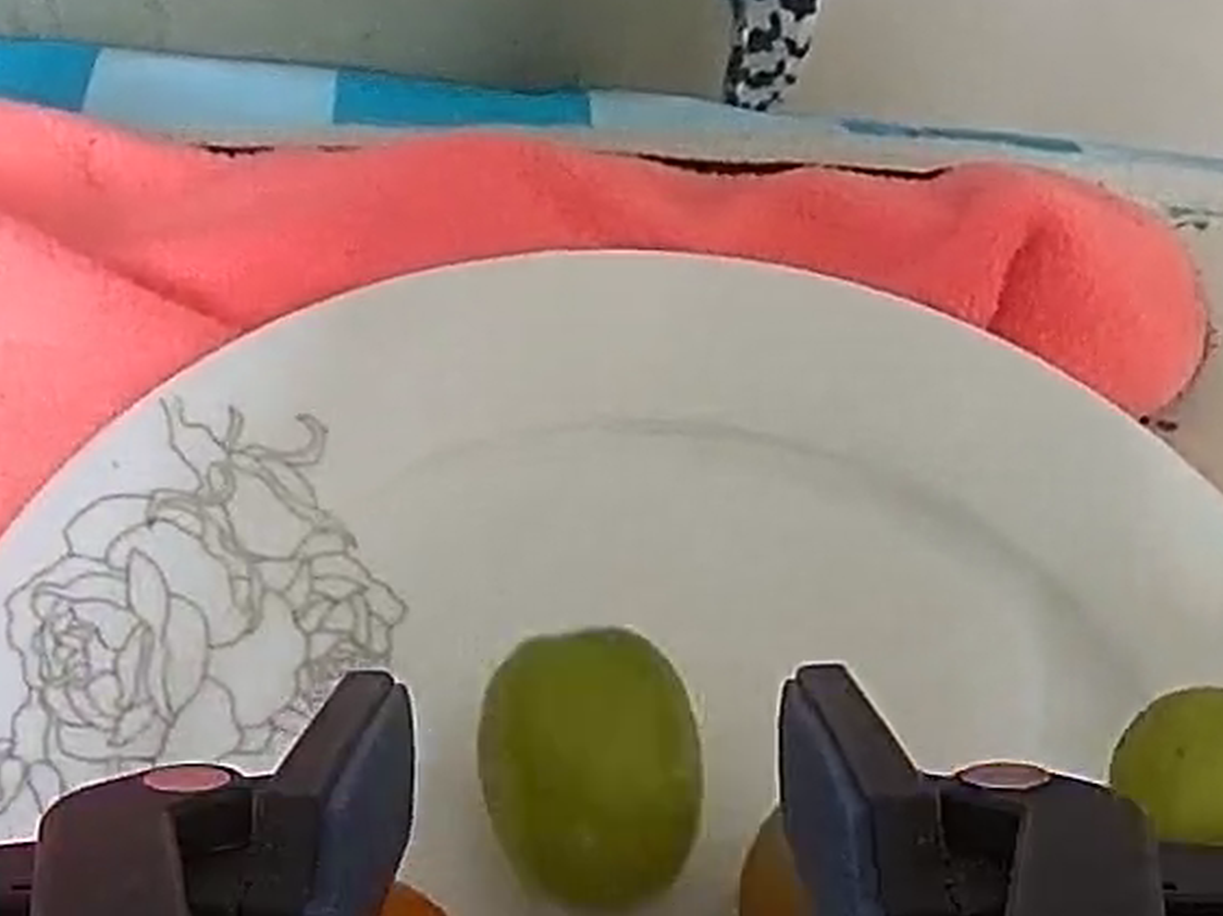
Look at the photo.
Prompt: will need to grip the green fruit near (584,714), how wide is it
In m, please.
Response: 0.03m.

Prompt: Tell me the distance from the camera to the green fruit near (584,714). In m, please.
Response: 0.20m.

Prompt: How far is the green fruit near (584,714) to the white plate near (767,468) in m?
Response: 0.07m.

